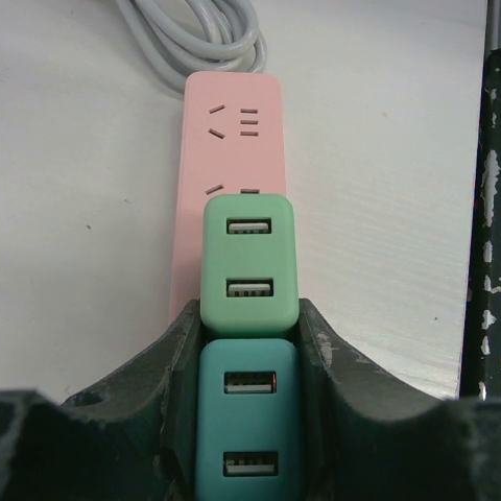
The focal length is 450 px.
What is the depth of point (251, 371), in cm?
10.8
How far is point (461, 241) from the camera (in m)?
0.216
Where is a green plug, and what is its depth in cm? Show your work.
Location: (248, 261)
Edges: (249, 194), (249, 335)
Apparent size = 335 - 194 = 141 px
Real size: about 4.0 cm
Depth = focal length * real size / apparent size = 450 * 4.0 / 141 = 12.8 cm
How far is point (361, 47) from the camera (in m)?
0.264
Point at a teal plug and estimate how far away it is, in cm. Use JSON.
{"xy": [247, 418], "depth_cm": 10.4}
